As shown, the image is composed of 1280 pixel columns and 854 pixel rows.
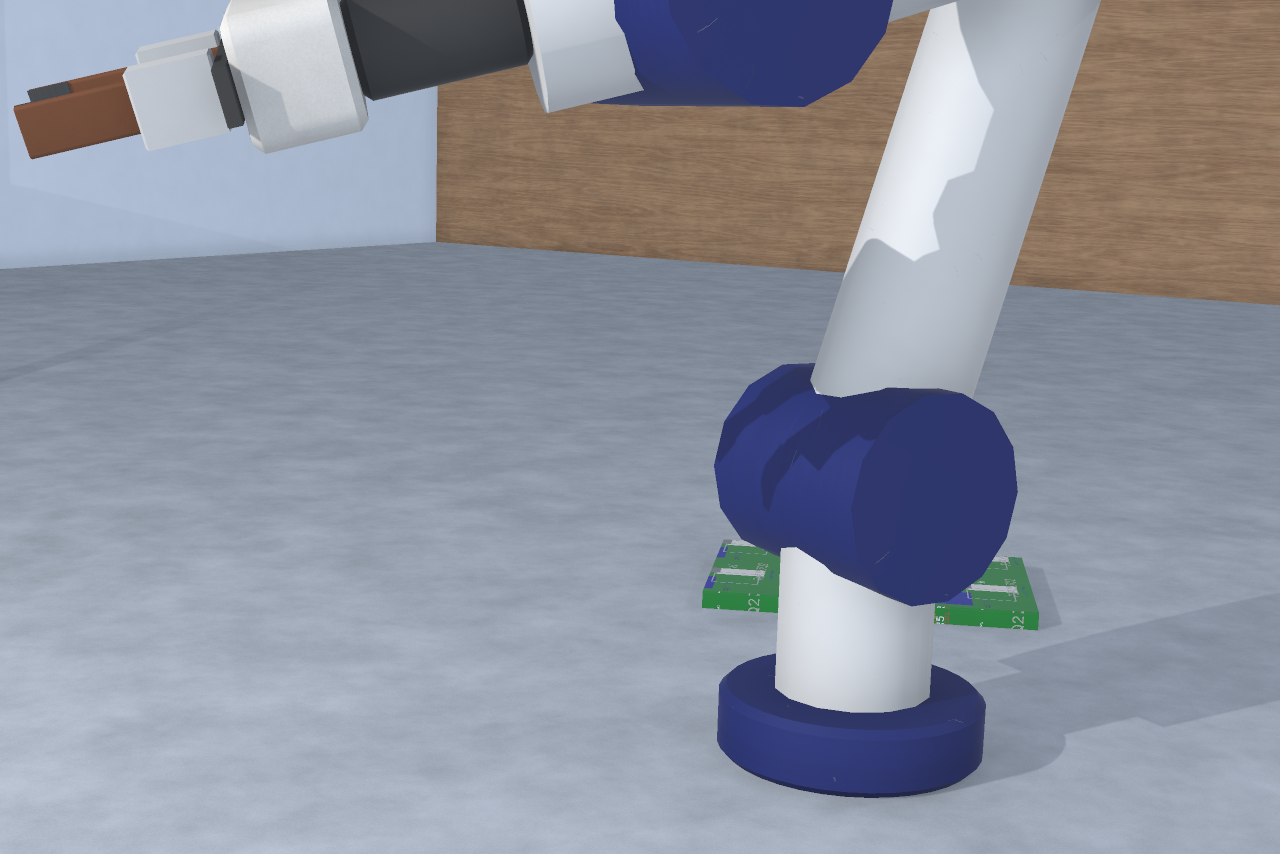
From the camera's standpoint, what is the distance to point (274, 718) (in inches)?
36.77

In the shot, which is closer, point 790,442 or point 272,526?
point 790,442

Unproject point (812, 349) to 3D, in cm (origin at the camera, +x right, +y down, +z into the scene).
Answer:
(26.1, -11.7, 260.4)

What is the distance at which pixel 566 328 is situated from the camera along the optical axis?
2.78m

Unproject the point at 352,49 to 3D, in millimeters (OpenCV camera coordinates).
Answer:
(-107, -140, 638)

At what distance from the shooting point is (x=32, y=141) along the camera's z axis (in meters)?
0.63

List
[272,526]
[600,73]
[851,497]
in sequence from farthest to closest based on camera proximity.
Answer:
[272,526], [851,497], [600,73]

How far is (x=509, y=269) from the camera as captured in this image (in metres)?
3.89

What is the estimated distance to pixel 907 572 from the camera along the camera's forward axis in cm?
83.6

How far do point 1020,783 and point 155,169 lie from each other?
10.913 ft

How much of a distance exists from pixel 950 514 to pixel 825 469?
0.07 meters

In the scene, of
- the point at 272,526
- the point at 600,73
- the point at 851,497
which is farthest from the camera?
the point at 272,526

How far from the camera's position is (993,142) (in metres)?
0.85

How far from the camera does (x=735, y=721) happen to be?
2.876 feet

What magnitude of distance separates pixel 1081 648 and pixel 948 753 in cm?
28.6

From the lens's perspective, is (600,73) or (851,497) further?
(851,497)

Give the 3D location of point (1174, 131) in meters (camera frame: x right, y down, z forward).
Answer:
(1.128, -0.624, 3.630)

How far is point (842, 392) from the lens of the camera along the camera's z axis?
33.68 inches

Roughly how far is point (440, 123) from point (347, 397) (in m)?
2.76

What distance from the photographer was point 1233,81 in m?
3.55

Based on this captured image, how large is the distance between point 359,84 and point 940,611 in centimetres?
65.2

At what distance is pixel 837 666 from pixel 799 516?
0.08 metres

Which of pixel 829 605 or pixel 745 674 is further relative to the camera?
pixel 745 674
